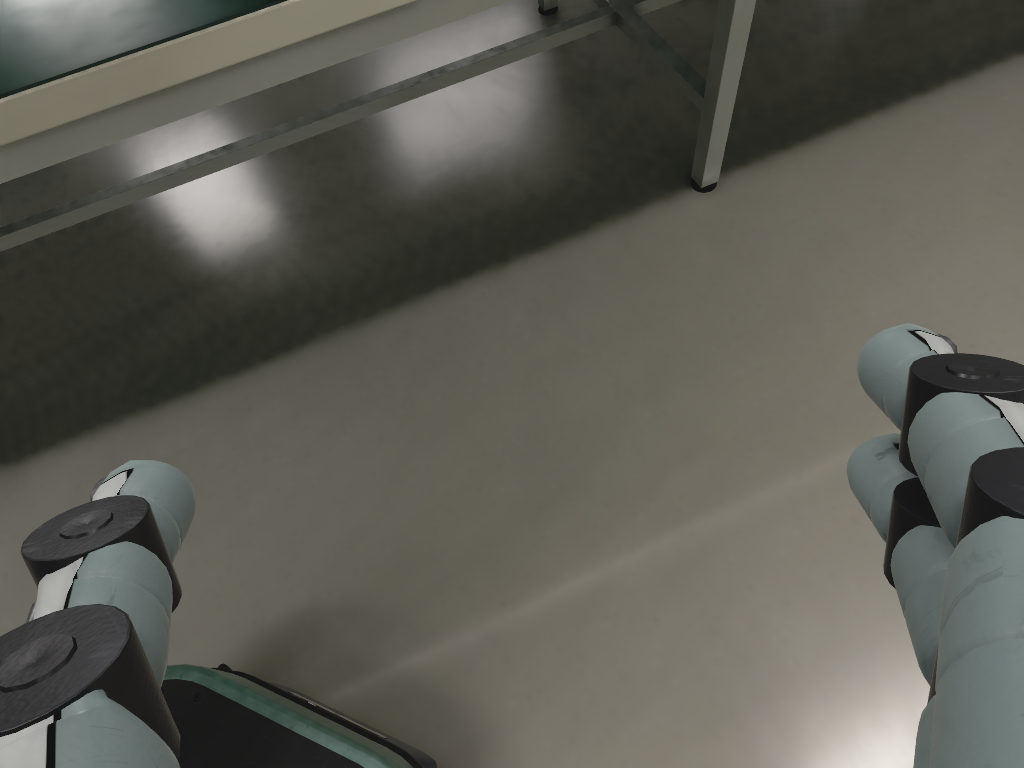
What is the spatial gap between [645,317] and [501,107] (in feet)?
2.277

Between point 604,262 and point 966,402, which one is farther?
point 604,262

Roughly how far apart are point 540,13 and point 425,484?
4.381ft

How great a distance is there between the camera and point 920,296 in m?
1.116

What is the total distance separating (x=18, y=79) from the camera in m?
0.378

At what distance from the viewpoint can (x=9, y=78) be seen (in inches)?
14.94

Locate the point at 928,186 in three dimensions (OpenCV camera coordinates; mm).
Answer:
(811, -384, 1240)

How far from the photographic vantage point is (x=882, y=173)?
1.270 metres

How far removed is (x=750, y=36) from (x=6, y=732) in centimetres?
182.7

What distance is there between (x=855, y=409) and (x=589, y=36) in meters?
1.152

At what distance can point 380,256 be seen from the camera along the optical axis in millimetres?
1311

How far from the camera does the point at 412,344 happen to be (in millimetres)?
1188

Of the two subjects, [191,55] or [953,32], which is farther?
[953,32]

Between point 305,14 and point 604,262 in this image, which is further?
point 604,262

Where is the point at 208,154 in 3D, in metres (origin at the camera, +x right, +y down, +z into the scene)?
(-0.592, -0.448, 1.242)

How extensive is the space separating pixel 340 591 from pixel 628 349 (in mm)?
621

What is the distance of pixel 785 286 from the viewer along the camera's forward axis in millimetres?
1159

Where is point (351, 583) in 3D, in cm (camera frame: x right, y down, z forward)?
(-24.5, 30.5, 97.3)

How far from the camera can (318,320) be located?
1244 millimetres

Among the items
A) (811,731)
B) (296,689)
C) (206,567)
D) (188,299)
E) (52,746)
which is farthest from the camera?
(188,299)

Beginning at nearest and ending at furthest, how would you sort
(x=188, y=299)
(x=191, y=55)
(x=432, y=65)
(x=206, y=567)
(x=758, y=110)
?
(x=191, y=55), (x=206, y=567), (x=188, y=299), (x=758, y=110), (x=432, y=65)

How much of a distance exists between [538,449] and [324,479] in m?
0.362

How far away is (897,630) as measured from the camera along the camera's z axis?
0.856m
